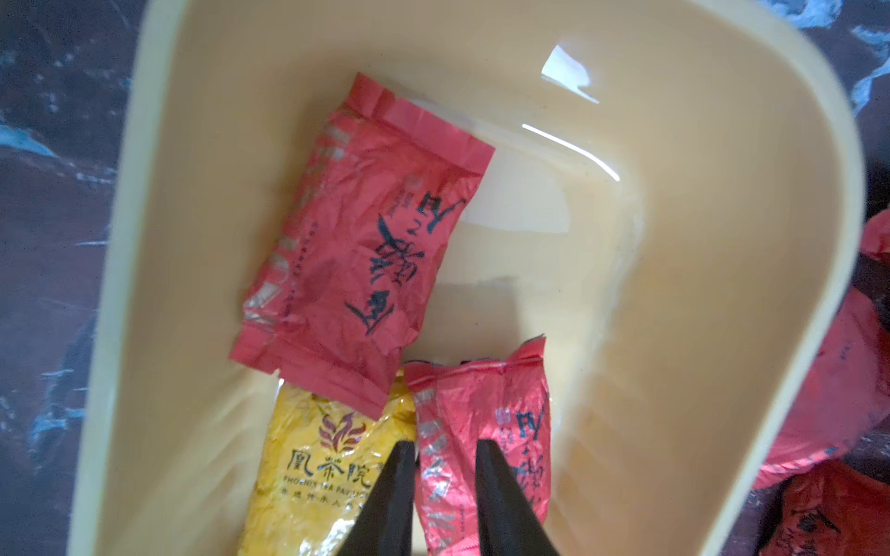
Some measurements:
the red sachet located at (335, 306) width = 2 inches
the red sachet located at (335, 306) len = 4 inches
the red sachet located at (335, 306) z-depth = 4 inches
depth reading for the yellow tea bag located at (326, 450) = 4 inches
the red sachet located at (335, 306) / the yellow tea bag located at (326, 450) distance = 2 inches
